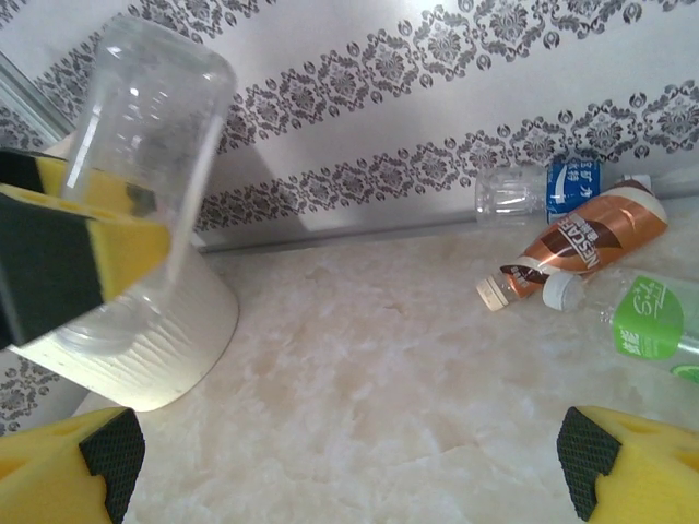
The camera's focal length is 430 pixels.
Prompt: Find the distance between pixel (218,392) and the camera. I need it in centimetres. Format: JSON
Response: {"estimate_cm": 53.6}

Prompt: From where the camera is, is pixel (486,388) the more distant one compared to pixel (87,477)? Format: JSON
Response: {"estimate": true}

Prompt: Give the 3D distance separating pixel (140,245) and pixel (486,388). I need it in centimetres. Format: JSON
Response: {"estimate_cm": 30.4}

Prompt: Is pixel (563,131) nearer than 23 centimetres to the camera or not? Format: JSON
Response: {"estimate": false}

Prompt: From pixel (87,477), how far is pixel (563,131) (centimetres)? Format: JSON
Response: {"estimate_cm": 47.3}

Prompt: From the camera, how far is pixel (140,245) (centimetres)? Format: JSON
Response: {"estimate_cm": 18.6}

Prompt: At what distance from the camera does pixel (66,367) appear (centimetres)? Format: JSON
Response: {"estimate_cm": 49.3}

